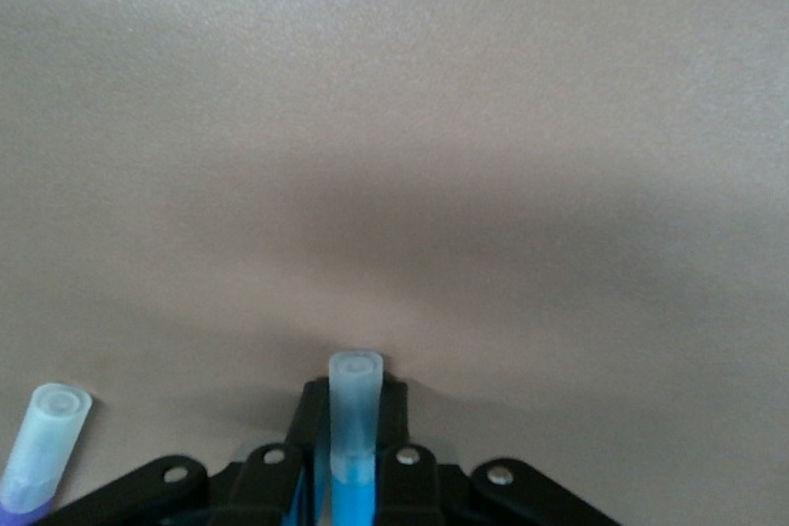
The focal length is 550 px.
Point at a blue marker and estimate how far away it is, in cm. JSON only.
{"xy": [57, 408], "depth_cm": 15.9}
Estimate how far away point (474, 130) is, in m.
0.14
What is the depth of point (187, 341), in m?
0.16
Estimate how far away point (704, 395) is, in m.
0.16
